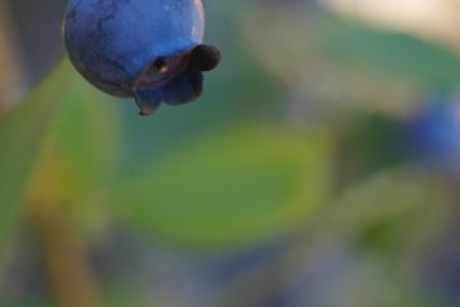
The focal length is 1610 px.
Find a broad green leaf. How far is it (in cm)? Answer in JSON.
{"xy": [229, 186], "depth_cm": 25.1}
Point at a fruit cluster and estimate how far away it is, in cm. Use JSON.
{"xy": [111, 5], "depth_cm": 13.1}
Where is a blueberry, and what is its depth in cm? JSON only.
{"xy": [140, 34], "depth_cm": 13.0}
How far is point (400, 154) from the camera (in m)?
0.293
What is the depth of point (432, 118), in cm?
29.0
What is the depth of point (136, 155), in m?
0.293
